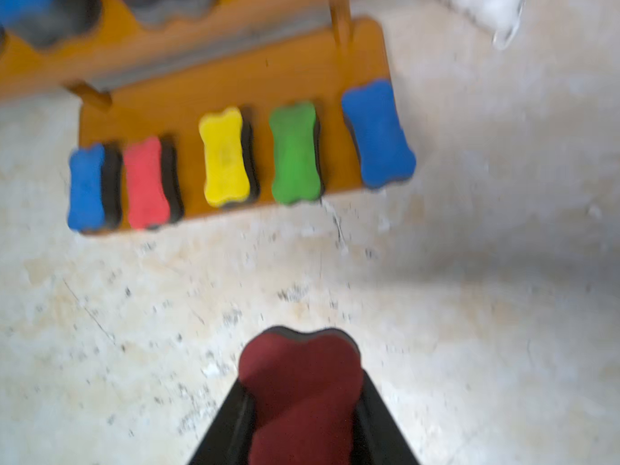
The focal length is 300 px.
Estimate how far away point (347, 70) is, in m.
0.25
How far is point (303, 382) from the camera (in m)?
0.08
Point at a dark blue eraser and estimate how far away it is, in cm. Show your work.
Location: (387, 157)
Edges: (365, 85), (392, 181)
Size in pixels = sqrt((392 - 365)^2 + (181 - 85)^2) = 100 px
Actual size: about 6.9 cm
Depth = focal length * actual size / size in pixels = 300 * 6.9 / 100 = 20.7 cm
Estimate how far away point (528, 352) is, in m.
0.20
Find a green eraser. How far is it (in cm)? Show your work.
Location: (293, 122)
Edges: (291, 105), (298, 201)
Size in pixels = sqrt((298 - 291)^2 + (201 - 105)^2) = 96 px
Actual size: about 7.0 cm
Depth = focal length * actual size / size in pixels = 300 * 7.0 / 96 = 21.9 cm
